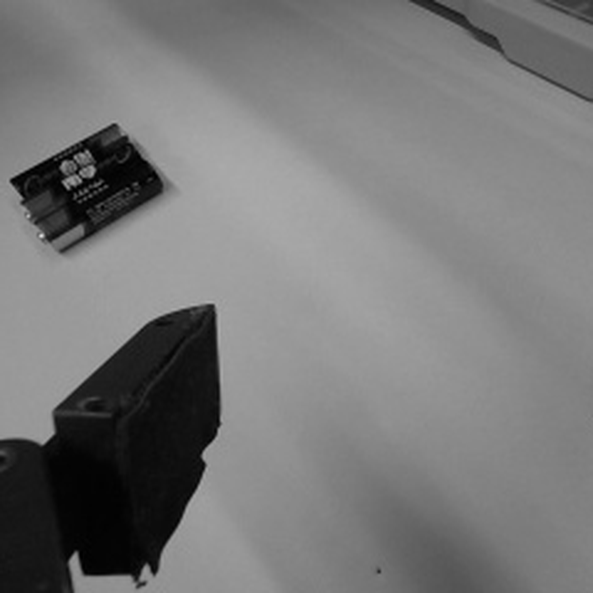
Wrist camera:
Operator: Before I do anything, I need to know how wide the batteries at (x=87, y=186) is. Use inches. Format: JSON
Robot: {"result_in": 1.9}
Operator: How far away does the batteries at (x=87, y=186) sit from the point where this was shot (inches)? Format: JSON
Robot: {"result_in": 8.5}
